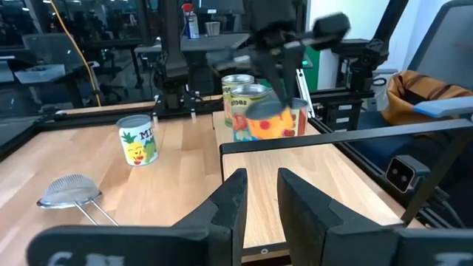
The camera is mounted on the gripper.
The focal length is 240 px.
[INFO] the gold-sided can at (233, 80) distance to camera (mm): 477
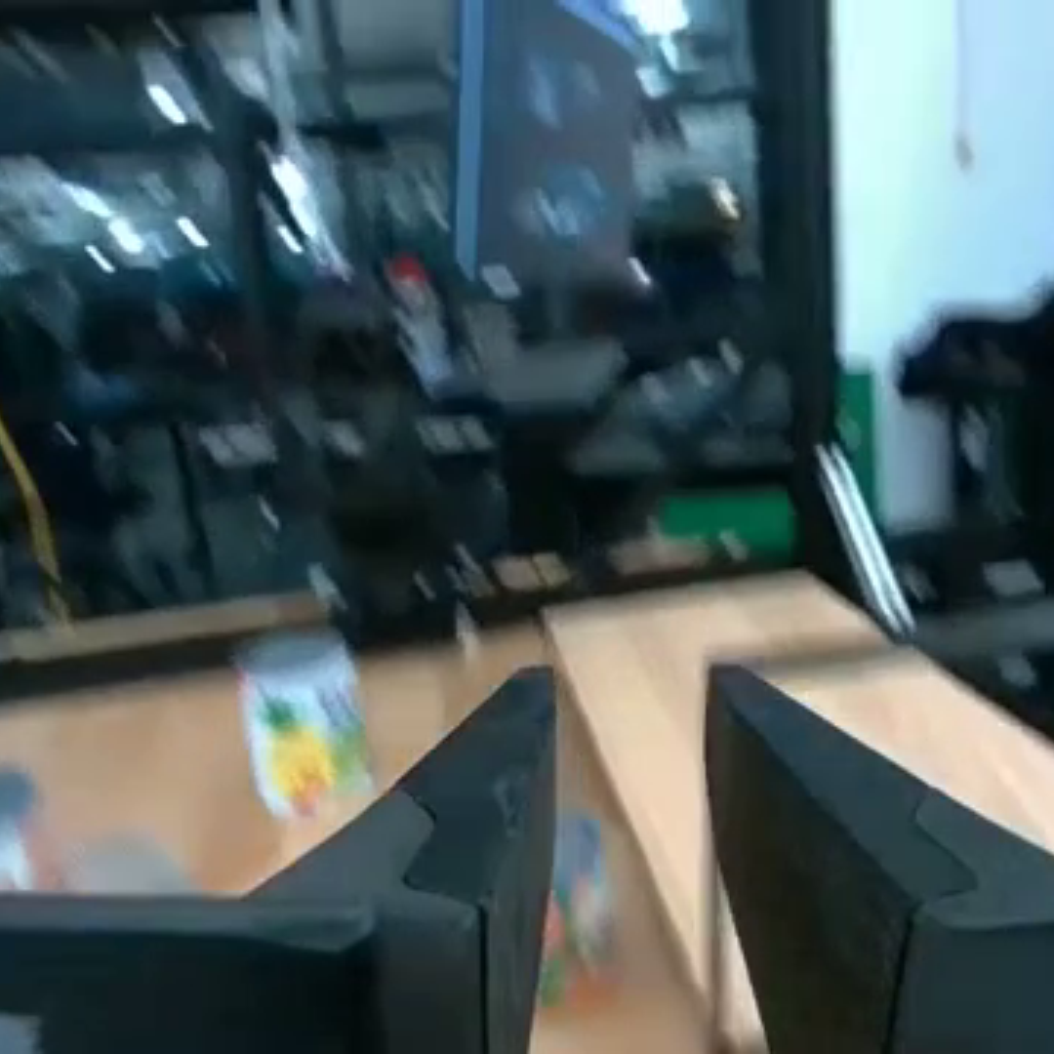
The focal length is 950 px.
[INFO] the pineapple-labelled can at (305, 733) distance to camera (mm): 520
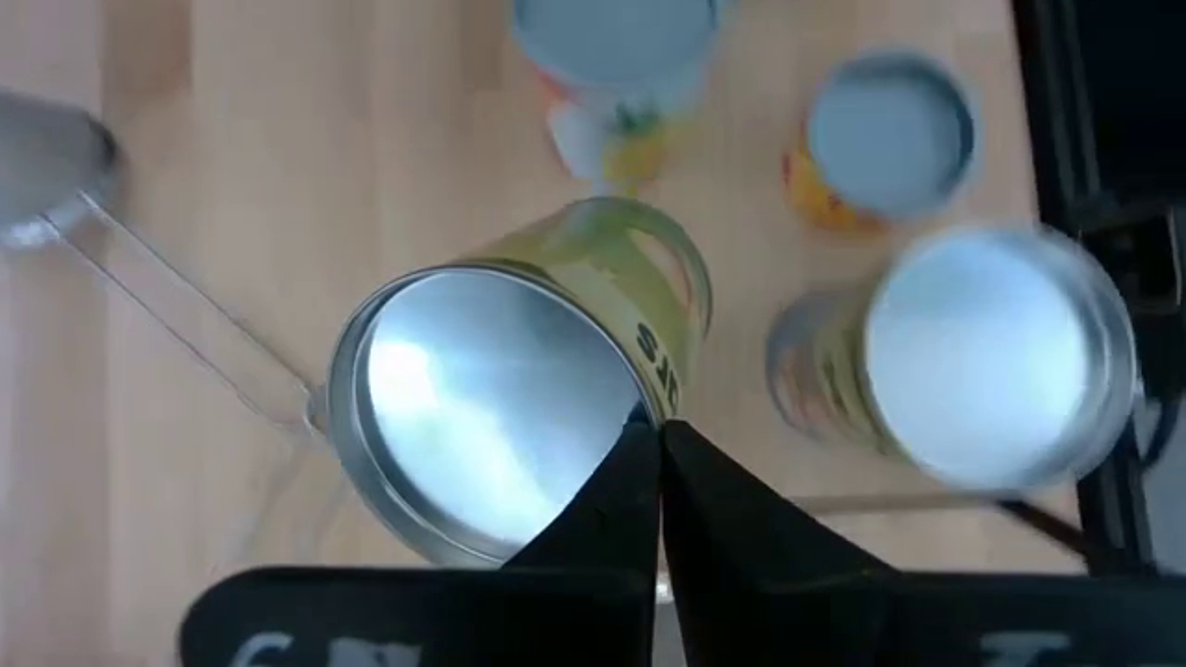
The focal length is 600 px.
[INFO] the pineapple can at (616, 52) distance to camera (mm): 179
